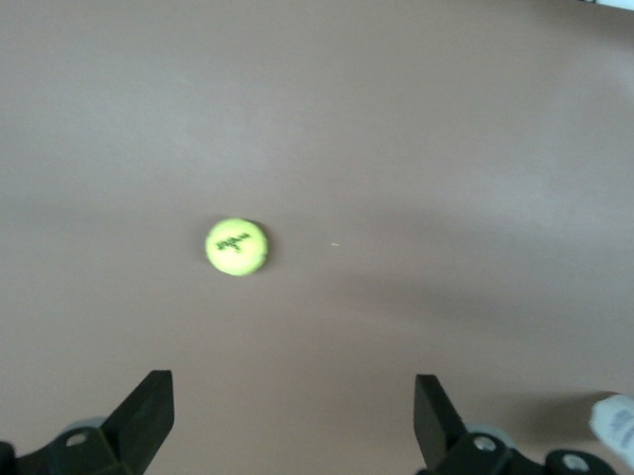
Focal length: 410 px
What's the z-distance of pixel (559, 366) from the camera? 56.1 centimeters.
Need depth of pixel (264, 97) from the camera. 51.5 centimeters.
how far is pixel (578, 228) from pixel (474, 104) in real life 21.5 centimeters.
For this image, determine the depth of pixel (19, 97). 51.6 centimeters.
